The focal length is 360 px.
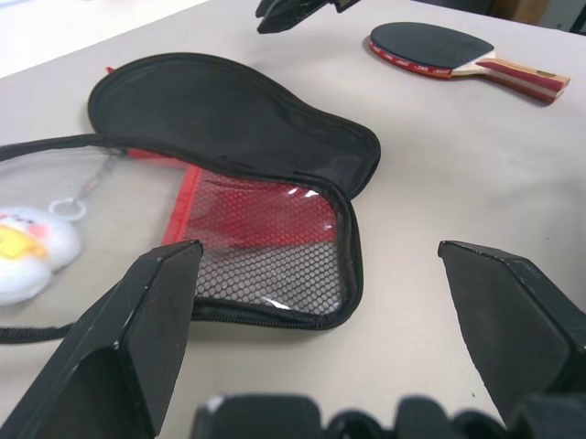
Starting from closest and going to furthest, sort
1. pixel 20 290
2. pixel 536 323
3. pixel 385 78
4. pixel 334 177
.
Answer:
pixel 536 323 < pixel 20 290 < pixel 334 177 < pixel 385 78

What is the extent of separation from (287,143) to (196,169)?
92 mm

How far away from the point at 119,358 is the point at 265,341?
0.146m

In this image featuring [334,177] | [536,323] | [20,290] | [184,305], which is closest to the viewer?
[536,323]

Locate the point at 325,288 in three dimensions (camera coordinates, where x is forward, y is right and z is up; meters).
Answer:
(0.217, 0.019, -0.040)

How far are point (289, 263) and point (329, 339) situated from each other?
0.052 m

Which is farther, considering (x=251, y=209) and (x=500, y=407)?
(x=251, y=209)

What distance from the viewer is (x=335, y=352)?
0.197m

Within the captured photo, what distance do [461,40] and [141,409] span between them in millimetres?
604

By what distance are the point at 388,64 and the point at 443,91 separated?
90mm

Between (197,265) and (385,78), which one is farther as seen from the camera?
(385,78)

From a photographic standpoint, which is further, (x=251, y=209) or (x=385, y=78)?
(x=385, y=78)

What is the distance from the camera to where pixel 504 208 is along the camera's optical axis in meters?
0.289

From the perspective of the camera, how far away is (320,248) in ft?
0.780

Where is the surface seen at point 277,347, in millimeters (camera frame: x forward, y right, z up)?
(195, -8, -68)

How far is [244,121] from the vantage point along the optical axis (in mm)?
353

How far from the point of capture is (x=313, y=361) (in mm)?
193

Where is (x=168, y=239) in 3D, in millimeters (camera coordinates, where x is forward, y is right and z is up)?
(232, -80, -12)

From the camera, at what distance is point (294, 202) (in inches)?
10.38

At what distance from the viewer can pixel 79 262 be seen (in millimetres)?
224

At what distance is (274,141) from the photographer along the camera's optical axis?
332 mm

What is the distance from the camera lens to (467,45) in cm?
50.6
